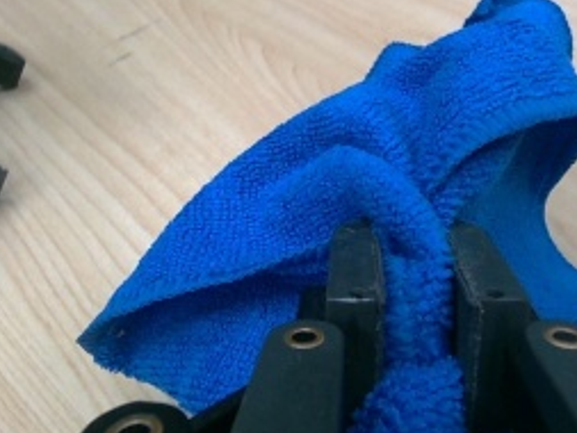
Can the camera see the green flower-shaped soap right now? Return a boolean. false
Point to a blue cloth. (416, 169)
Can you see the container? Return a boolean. false
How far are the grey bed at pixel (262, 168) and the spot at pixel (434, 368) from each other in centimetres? I can't spot any grey bed.
